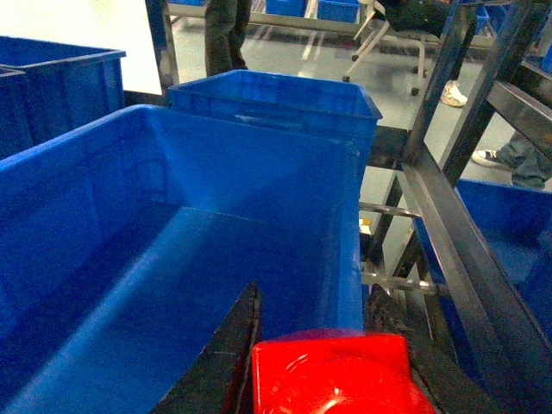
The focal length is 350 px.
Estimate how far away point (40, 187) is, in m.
0.338
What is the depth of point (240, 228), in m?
0.537
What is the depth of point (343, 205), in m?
0.323
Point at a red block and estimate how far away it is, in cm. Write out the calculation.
Pixel: (331, 374)
Edge pixels: (252, 372), (410, 372)
Size in pixels = 410 - 252 = 158 px
Actual size ≈ 3.1 cm
Distance = focal length * actual size / size in pixels = 350 * 3.1 / 158 = 6.9 cm
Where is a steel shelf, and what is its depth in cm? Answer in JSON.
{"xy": [466, 251], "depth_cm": 53.6}
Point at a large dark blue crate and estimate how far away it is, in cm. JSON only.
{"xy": [85, 198], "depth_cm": 41.0}
